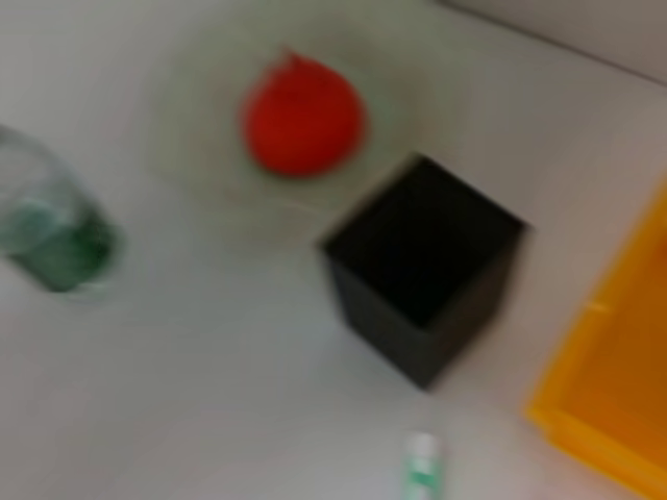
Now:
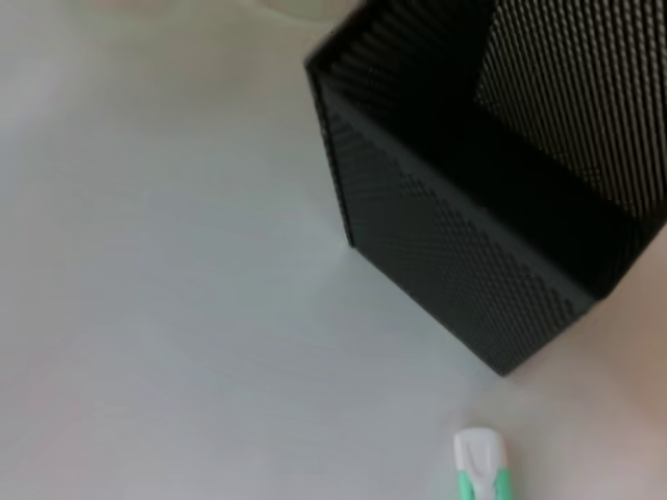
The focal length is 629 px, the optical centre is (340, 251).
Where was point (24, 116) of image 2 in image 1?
[183, 269]
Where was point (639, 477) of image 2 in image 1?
[527, 467]
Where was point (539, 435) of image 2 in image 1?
[471, 444]
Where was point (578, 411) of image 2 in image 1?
[494, 431]
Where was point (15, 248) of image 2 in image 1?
[178, 344]
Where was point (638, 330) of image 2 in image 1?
[528, 385]
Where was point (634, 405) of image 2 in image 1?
[525, 427]
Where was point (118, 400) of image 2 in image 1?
[236, 428]
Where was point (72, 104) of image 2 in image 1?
[210, 262]
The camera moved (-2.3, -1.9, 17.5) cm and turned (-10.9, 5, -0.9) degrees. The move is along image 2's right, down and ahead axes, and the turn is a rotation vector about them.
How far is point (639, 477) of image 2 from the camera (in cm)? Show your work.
Match in image 1: (527, 467)
Lens distortion: small
Corrected for the turn = (527, 467) rotated by (10.9, -5, 0.9) degrees = (459, 339)
Shift in x = 459 - 639 = -180 px
Pixels from centre = 459 - 340 = 119 px
Depth = (focal length * move right - pixels from centre * move ahead) / shift = (629 * (-2.3) - 119 * 17.5) / (-180) = (-1446.7 - 2082.5) / (-180) = -3529.2 / (-180) = 19.6 cm
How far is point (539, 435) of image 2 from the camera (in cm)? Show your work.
Match in image 1: (471, 444)
Lens distortion: small
Corrected for the turn = (471, 444) rotated by (10.9, -5, 0.9) degrees = (409, 319)
Shift in x = 409 - 539 = -130 px
Pixels from centre = 409 - 340 = 69 px
Depth = (focal length * move right - pixels from centre * move ahead) / shift = (629 * (-2.3) - 69 * 17.5) / (-130) = (-1446.7 - 1207.5) / (-130) = -2654.2 / (-130) = 20.4 cm
